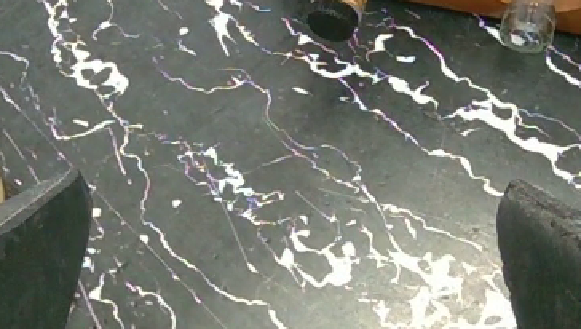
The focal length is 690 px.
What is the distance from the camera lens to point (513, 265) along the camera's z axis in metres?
0.140

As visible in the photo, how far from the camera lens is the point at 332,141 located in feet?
1.349

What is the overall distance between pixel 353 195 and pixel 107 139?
0.515ft

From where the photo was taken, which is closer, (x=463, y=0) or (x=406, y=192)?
(x=406, y=192)

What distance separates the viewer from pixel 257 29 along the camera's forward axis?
45.6 centimetres

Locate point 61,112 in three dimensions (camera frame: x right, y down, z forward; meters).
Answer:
(-0.147, -0.034, 0.444)

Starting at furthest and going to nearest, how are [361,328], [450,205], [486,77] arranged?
1. [486,77]
2. [450,205]
3. [361,328]

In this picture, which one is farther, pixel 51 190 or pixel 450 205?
pixel 450 205

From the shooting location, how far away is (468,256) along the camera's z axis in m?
0.370

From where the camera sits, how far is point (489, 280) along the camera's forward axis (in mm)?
363

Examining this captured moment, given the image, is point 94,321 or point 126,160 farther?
point 126,160

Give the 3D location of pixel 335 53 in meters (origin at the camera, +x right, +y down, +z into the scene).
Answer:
(0.029, -0.071, 0.439)

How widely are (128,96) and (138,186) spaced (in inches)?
2.58

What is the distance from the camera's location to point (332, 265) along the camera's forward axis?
1.238 ft

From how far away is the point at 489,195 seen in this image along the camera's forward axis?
0.384 metres

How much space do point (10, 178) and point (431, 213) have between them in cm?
25.5

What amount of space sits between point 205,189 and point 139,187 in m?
0.040

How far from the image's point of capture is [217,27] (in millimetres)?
460

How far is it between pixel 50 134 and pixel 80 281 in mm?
102

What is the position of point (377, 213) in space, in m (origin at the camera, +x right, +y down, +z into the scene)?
(0.049, 0.027, 0.387)

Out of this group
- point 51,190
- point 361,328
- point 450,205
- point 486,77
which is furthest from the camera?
point 486,77

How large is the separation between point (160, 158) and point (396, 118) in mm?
144

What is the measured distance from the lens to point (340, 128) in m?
0.414
